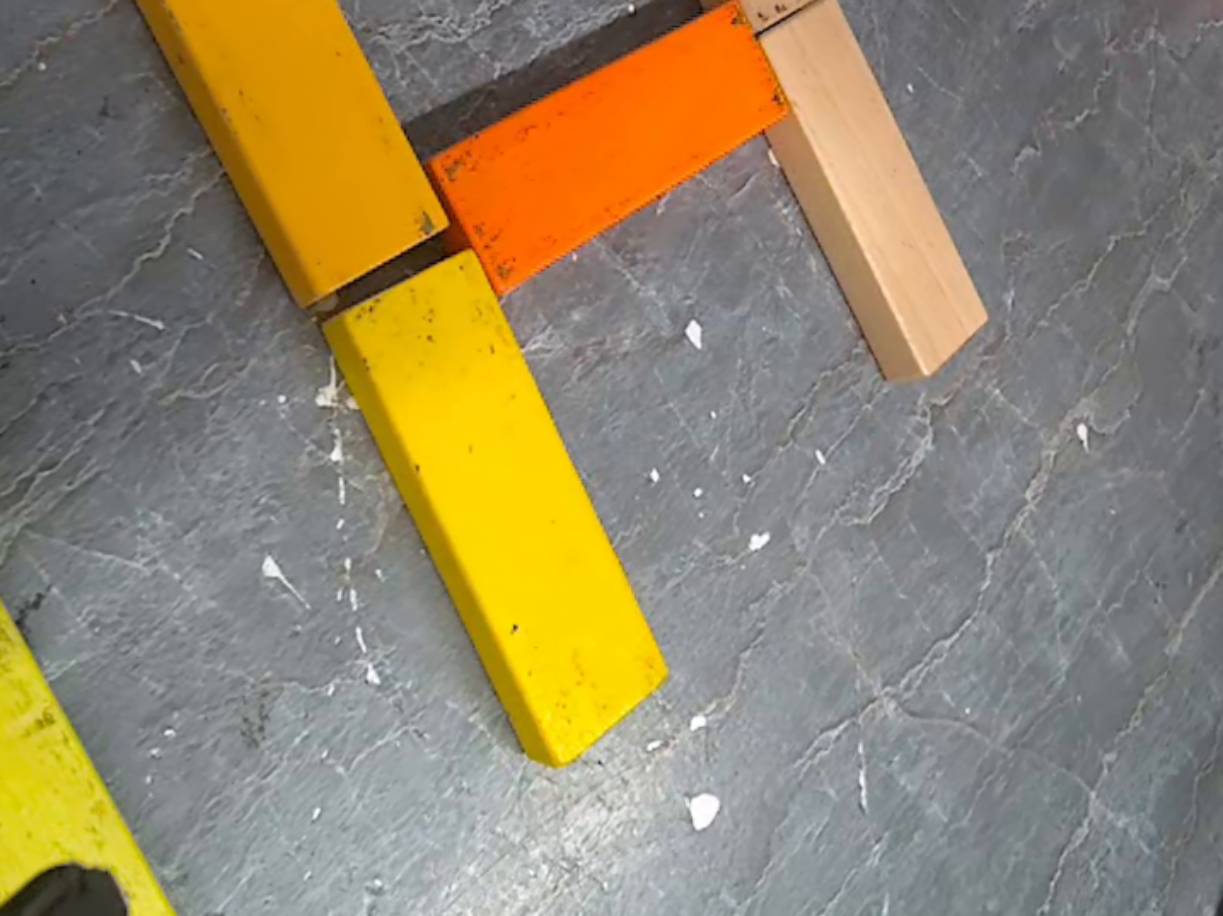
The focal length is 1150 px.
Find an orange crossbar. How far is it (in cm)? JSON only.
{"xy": [611, 139], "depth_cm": 24.4}
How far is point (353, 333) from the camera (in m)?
0.207
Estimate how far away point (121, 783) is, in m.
0.188
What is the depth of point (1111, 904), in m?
0.311
